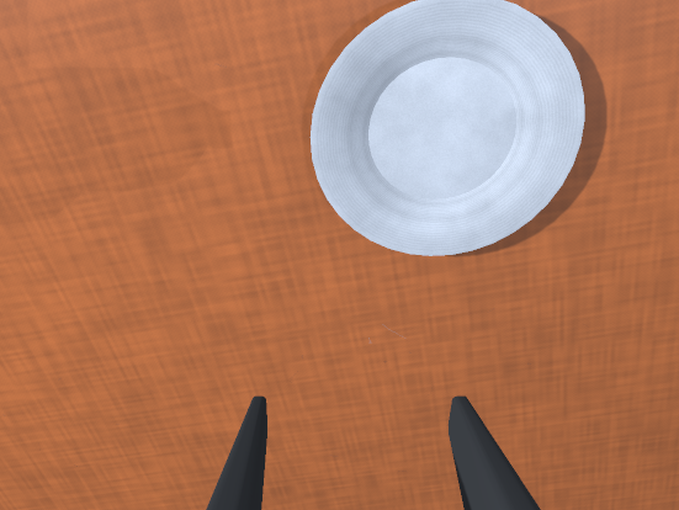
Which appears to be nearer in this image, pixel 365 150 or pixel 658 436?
pixel 365 150

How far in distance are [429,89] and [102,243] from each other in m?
0.226

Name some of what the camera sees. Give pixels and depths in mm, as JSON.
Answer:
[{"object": "plate", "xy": [447, 125], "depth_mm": 332}]

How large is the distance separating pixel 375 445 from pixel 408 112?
27.6 cm

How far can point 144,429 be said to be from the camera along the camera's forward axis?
46.0 centimetres

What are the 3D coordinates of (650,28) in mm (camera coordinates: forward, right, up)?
(311, 164, 120)

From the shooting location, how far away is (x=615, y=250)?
38.2 cm

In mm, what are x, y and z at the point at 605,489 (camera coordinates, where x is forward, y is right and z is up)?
(505, 228, -201)

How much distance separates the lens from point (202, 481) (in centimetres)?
49.3

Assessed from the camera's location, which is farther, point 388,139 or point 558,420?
point 558,420

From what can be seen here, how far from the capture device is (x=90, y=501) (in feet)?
1.660

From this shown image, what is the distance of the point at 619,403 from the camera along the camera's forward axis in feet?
1.486

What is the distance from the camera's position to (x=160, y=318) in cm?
40.4

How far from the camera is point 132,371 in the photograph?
429mm

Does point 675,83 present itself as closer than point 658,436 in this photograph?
Yes

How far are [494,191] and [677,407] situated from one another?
0.251 meters

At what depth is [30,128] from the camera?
33.2cm

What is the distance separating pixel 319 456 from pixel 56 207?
28.1 cm
